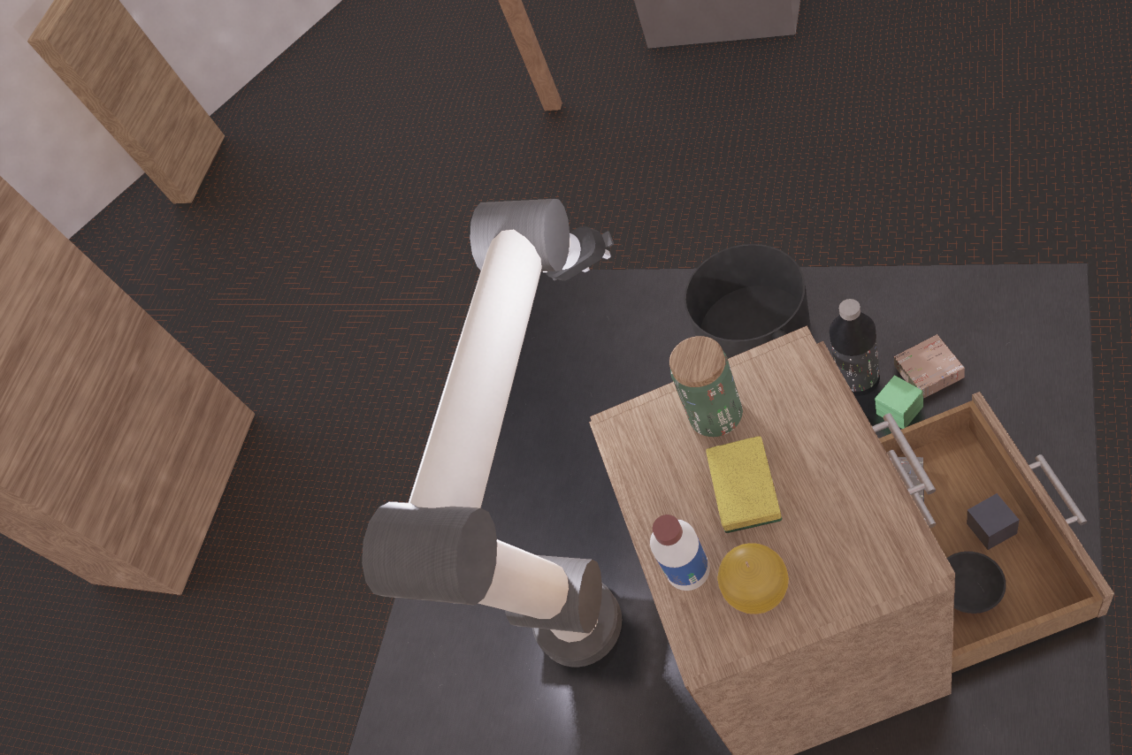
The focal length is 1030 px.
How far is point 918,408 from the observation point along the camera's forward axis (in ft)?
5.309

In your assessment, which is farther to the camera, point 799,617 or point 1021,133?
point 1021,133

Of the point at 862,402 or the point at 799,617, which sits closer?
the point at 799,617

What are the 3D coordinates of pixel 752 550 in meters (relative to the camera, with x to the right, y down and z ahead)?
(0.198, 0.184, 1.098)

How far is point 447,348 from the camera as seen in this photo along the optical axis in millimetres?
3249

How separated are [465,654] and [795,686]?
2.044 ft

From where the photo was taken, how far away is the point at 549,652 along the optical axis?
1562 mm

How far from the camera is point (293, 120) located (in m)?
4.124

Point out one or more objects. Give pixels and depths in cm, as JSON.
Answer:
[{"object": "pot", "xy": [746, 297], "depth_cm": 184.1}, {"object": "jar", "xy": [706, 386], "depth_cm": 116.5}]

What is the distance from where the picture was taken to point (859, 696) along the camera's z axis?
1.289m

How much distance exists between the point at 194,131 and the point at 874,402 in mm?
3227

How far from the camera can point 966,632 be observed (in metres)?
1.419

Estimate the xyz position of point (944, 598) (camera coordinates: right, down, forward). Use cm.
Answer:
(40.4, 23.6, 110.0)

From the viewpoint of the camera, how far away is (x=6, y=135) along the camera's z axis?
379.2 centimetres

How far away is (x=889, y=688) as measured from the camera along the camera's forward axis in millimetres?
1298

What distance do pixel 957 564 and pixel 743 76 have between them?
242.1 centimetres

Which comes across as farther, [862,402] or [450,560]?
[862,402]

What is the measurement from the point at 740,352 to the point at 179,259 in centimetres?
281.5
